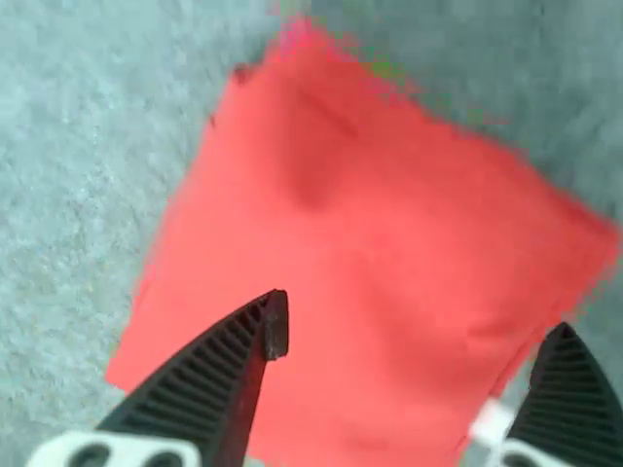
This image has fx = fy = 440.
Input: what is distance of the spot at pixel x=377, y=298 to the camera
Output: 7.2 inches
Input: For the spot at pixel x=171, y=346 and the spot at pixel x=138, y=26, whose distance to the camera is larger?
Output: The spot at pixel x=171, y=346
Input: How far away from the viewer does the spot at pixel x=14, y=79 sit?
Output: 6.9 inches
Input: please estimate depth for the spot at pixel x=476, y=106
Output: 6.3 inches
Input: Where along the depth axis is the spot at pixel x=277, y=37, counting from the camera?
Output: 6.4 inches
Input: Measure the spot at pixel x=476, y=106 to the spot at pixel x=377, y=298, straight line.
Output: 3.3 inches
